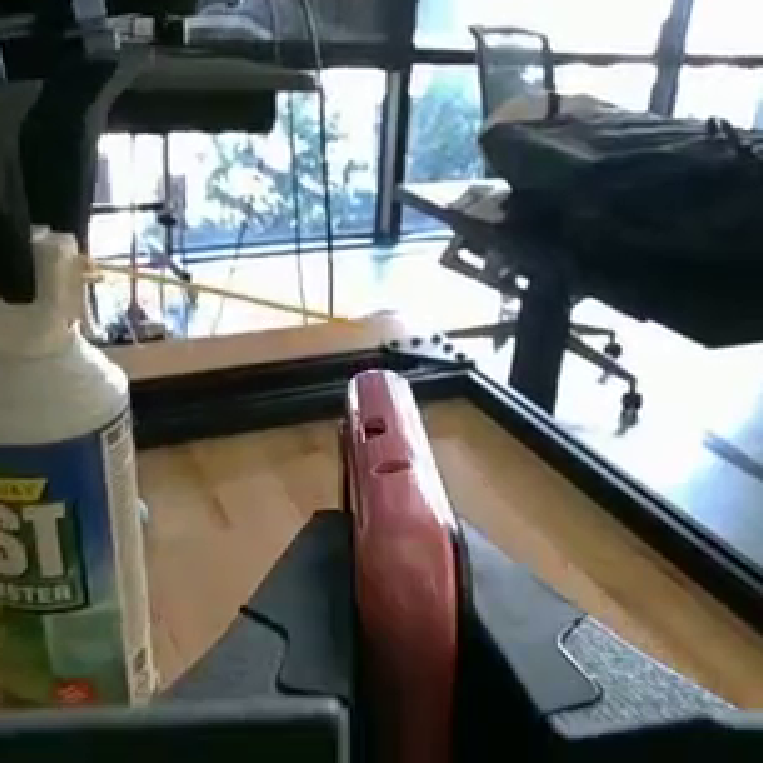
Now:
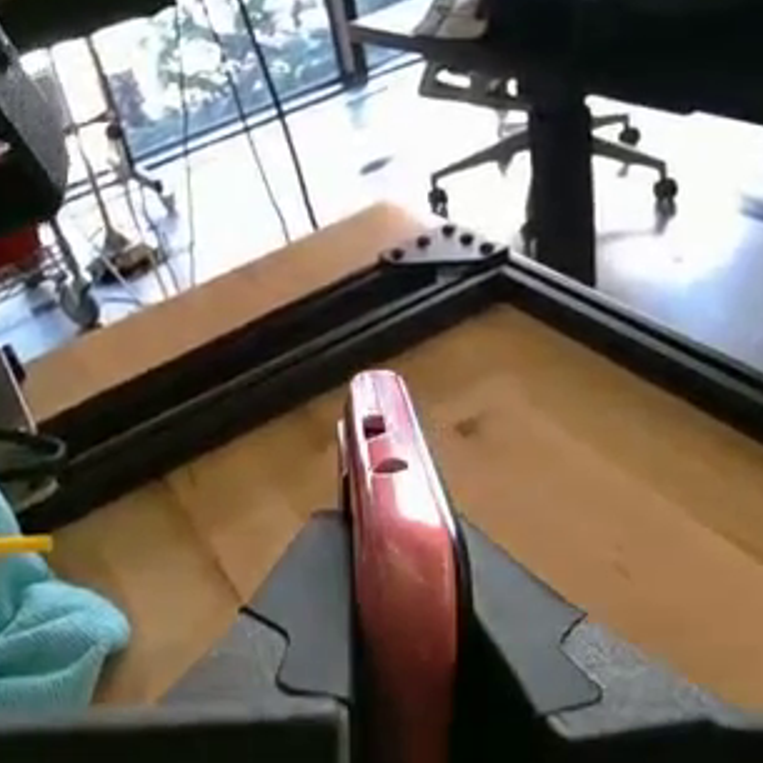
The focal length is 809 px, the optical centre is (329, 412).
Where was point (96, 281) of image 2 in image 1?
[110, 340]
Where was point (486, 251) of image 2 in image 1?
[459, 358]
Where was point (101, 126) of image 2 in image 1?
[152, 213]
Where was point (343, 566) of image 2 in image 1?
on the gripper
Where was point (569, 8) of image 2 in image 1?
[572, 221]
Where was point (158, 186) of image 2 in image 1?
[188, 278]
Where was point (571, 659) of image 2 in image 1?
on the gripper
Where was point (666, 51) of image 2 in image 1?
[639, 272]
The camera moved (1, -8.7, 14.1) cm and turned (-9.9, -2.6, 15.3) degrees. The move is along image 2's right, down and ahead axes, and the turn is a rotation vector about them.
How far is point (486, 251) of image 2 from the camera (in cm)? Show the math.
In image 1: (459, 358)
Lens distortion: small
With the camera's turn undone = (459, 358) rotated by (9.9, 2.6, -15.3) degrees = (462, 176)
Disparity in y = 176 − 251 = -75 px
Pixels from centre = 176 − 412 = -236 px
Depth = (focal length × move down − pixels from centre × move ahead) ÷ disparity = (809 × (-8.7) − (-236) × 14.1) ÷ (-75) = (-7038.3 − (-3327.6)) ÷ (-75) = -3710.7 ÷ (-75) = 49.5 cm
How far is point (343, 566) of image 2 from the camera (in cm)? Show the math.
In image 1: it moves with the camera, so can't triangulate
Depth ≈ 8.5 cm
